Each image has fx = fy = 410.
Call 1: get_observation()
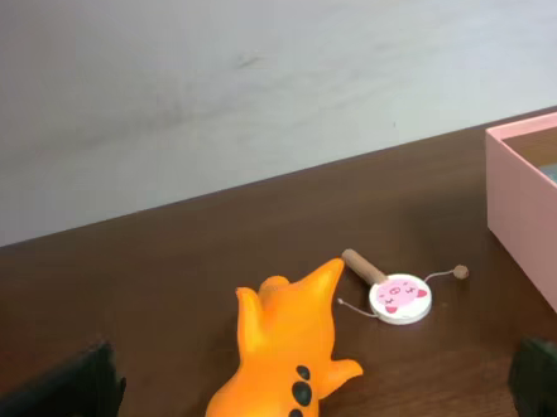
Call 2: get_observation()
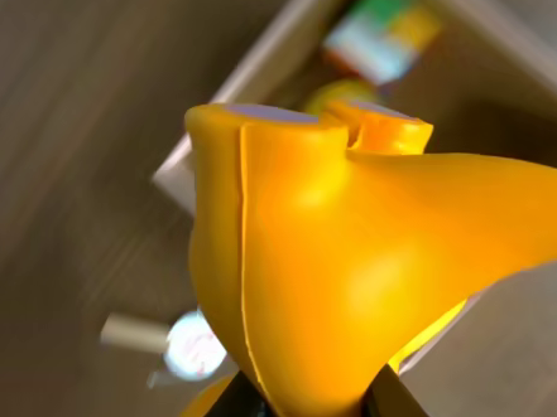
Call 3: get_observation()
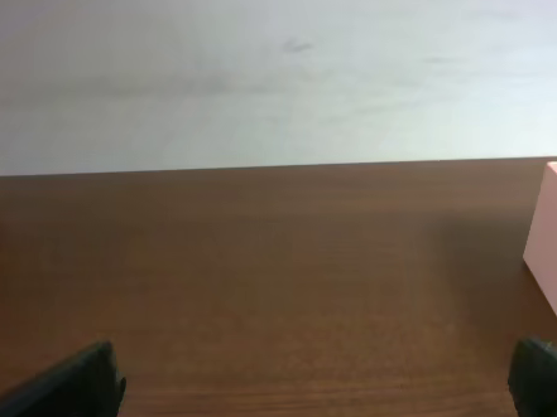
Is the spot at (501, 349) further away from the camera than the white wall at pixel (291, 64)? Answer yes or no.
No
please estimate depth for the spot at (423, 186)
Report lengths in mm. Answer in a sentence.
The distance from the camera to the spot at (423, 186) is 530 millimetres.
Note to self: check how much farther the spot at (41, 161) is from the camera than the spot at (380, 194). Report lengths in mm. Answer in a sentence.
The camera's distance to the spot at (41, 161) is greater than its distance to the spot at (380, 194) by 169 millimetres.
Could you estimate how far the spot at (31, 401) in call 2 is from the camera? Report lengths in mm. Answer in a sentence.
The range from the camera to the spot at (31, 401) in call 2 is 383 millimetres.
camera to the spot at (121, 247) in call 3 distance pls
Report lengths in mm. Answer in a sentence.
From the lens, the spot at (121, 247) in call 3 is about 473 millimetres away.
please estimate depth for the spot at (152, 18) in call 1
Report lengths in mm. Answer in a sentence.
The distance between the lens and the spot at (152, 18) in call 1 is 544 millimetres.
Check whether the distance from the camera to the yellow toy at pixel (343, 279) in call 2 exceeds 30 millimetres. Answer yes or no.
Yes
